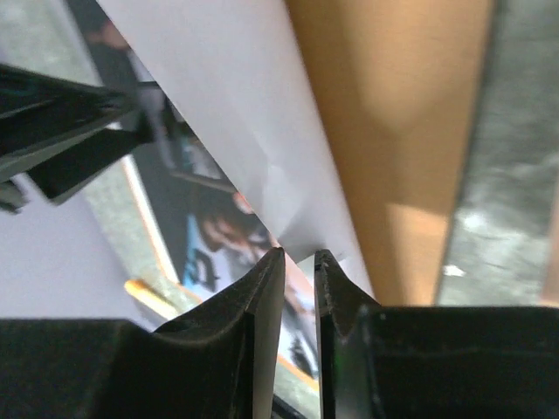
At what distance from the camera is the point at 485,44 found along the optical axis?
0.104 meters

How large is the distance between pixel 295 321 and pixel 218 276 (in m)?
0.094

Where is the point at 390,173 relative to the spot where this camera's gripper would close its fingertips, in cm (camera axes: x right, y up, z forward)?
(3.7, 3.3, 0.2)

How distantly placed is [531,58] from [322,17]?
0.237 ft

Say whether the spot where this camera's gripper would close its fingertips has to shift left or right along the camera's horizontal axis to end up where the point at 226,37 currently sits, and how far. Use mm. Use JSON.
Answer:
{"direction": "left", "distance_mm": 25}

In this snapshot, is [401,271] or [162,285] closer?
[401,271]

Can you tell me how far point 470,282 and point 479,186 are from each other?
47 mm

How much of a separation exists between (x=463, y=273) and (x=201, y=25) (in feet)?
0.446

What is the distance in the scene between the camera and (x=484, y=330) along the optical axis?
0.102ft

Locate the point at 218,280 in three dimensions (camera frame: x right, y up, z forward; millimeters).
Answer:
(-53, -64, 346)

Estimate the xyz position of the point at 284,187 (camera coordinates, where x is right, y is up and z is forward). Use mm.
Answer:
(2, 9, 150)

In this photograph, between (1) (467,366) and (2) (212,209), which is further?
(2) (212,209)

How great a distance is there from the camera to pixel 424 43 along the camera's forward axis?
11.5 cm

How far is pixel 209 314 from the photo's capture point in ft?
0.272

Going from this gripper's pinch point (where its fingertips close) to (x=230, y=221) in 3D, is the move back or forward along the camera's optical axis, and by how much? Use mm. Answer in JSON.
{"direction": "forward", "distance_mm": 124}

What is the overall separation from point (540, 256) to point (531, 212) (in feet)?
0.058

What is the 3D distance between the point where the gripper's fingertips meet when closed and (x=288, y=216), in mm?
17

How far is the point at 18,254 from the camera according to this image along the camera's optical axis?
1.721 feet

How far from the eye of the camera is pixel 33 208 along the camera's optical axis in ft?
1.715

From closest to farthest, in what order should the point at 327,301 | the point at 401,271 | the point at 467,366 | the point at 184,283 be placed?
the point at 467,366
the point at 327,301
the point at 401,271
the point at 184,283

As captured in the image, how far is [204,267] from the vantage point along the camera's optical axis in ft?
1.164

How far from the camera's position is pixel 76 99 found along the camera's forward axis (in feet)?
0.748

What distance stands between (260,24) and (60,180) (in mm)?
225

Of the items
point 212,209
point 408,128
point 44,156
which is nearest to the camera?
point 408,128

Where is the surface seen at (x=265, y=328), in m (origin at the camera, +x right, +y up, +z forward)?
(-0.004, -0.033, 0.105)

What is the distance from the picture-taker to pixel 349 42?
0.440 feet
